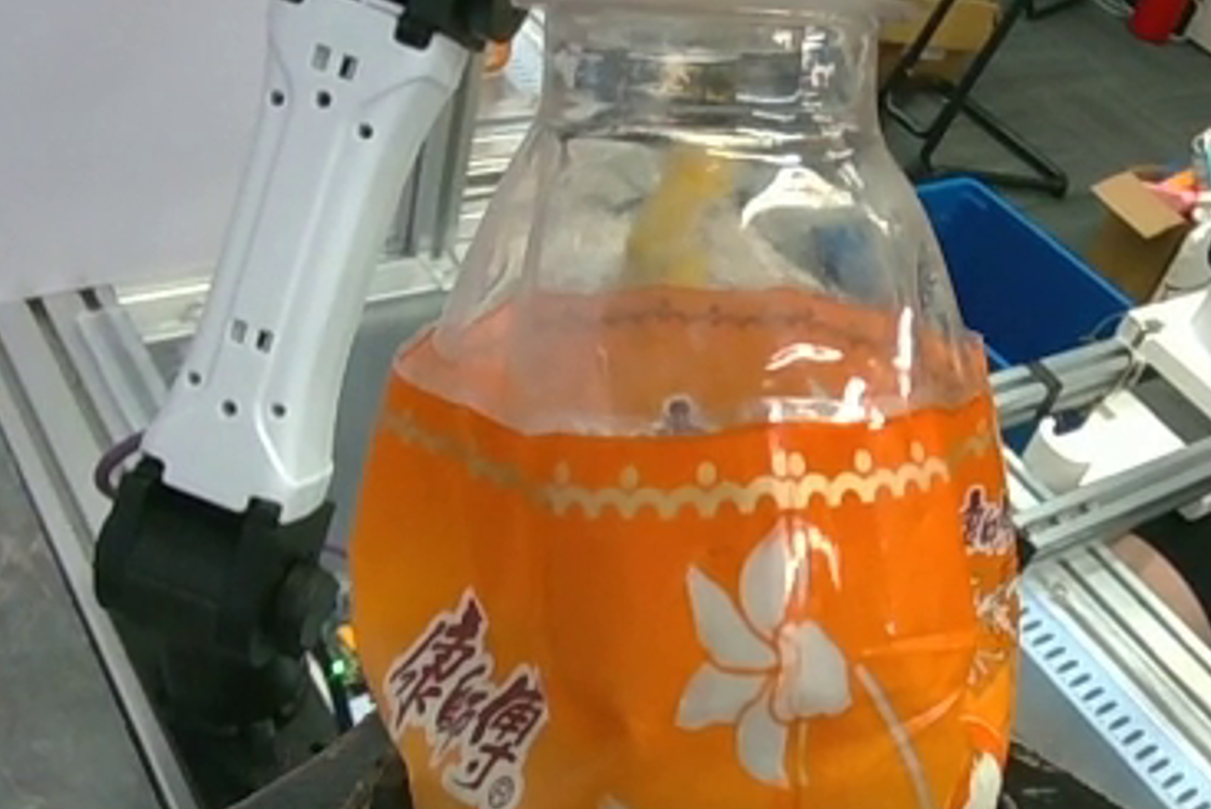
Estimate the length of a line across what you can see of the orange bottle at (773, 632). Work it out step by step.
Real size ≈ 4.9 cm
Opposite edges: (358, 632), (1014, 632)
Size in the image = 1014 - 358 = 656 px
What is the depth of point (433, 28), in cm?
45.0
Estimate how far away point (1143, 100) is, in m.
3.47
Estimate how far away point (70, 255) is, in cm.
75.5
